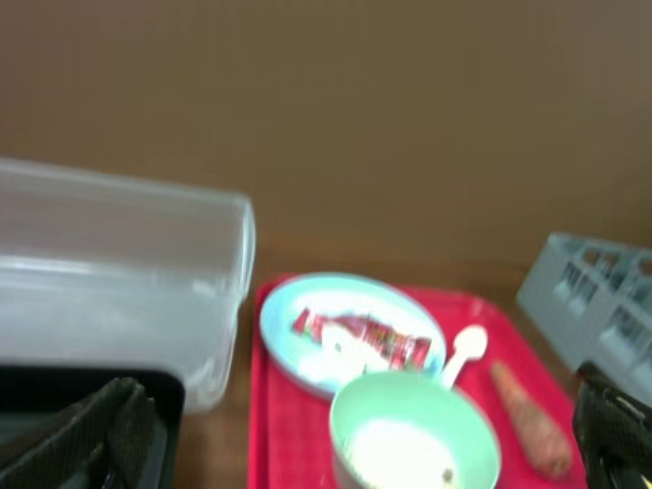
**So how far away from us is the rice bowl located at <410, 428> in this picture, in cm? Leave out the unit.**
34.2

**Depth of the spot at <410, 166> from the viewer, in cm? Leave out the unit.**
61.6

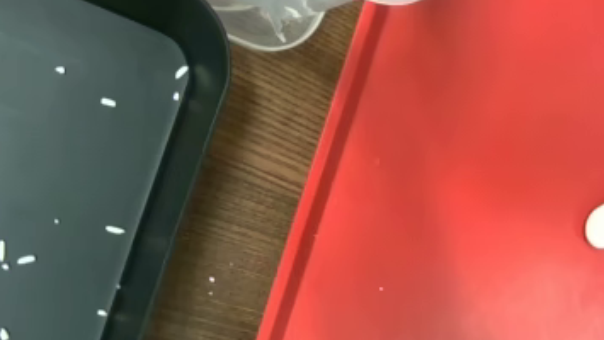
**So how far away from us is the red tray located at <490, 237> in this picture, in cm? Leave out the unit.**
25.3

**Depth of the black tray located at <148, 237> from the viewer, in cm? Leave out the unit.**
20.6

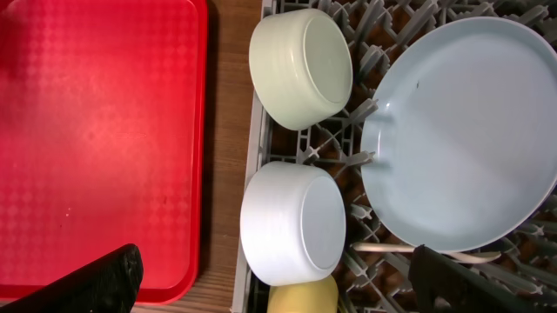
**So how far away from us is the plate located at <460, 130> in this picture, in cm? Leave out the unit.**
23.5

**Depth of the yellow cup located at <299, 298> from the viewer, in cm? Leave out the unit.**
25.7

